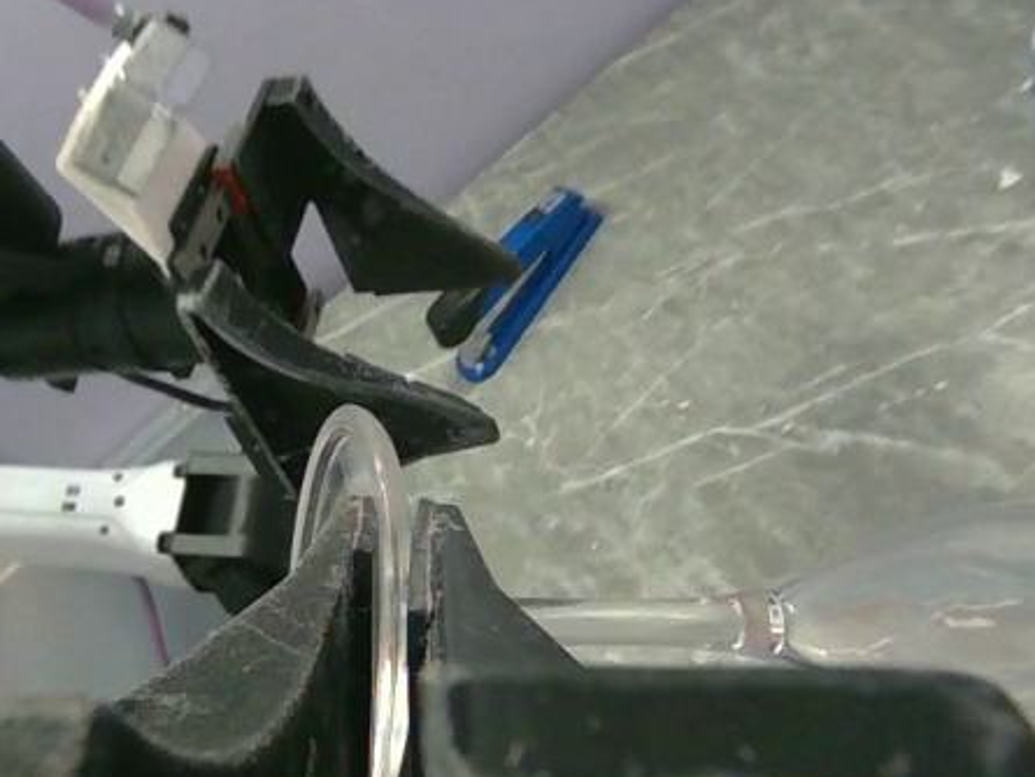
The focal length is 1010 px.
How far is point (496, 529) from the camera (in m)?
0.65
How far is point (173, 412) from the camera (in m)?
0.91
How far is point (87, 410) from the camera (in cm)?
90.3
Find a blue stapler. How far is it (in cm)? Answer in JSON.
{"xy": [480, 319], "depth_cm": 70.3}
